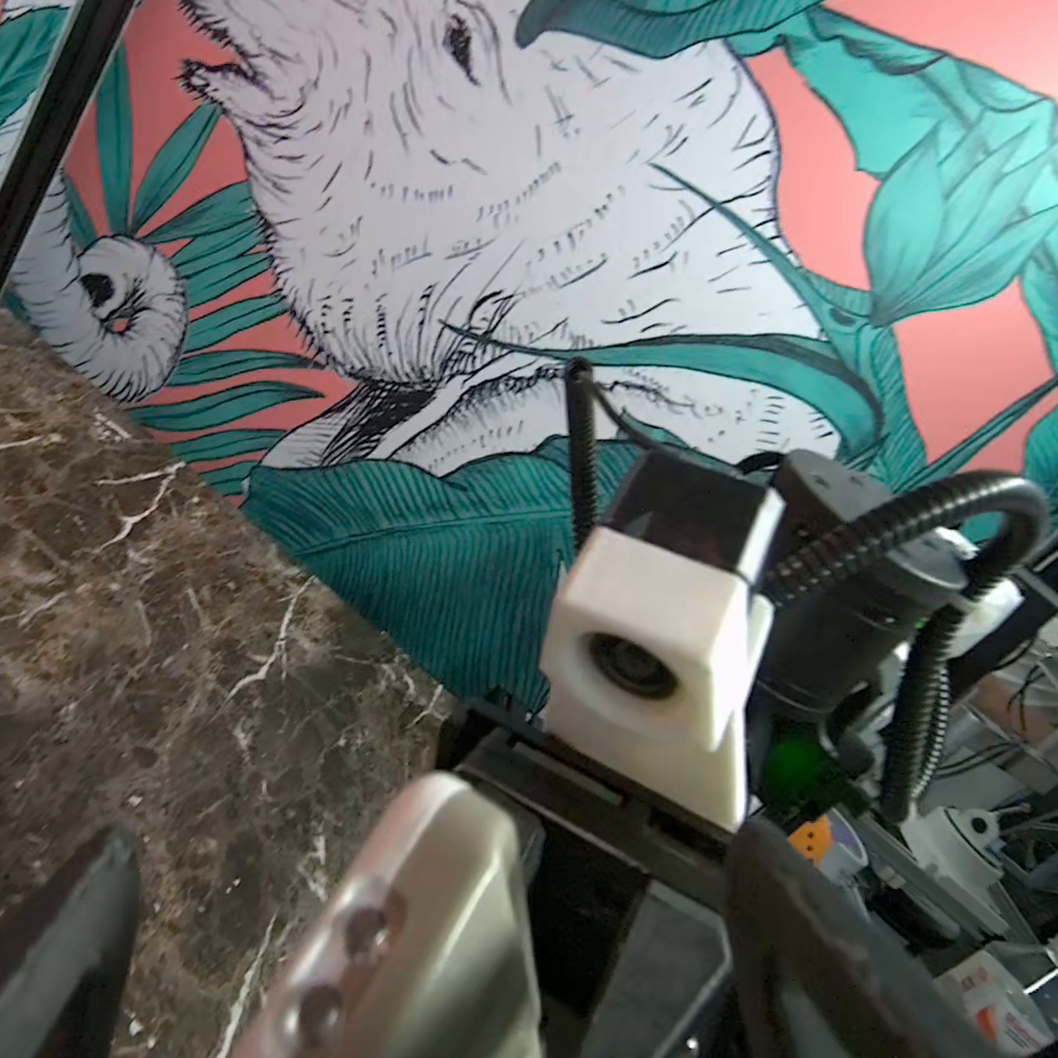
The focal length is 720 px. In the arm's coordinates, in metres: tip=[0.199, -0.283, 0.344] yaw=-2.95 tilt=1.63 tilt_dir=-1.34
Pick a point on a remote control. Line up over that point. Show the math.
Remote control: pixel (422, 938)
Where the gripper would land: (420, 863)
Offset right in the picture ≈ -0.004 m
Offset up in the picture ≈ -0.015 m
Picture right, in the arm's axes = (cos(yaw), sin(yaw)) = (cos(-2.95), sin(-2.95)) = (-0.982, -0.190)
Picture up, in the arm's axes = (-sin(yaw), cos(yaw)) = (0.190, -0.982)
Move = offset right × picture right + offset up × picture up = -0.004 × (-0.982, -0.190) + (-0.015) × (0.190, -0.982) = (0.001, 0.015) m
Target = tip + move = (0.199, -0.283) + (0.001, 0.015) = (0.200, -0.268) m
Distance to move = √(0.001² + 0.015²) = 0.015 m
Lined up before the move (within 0.02 m)? 0.015 < 0.02, so yes
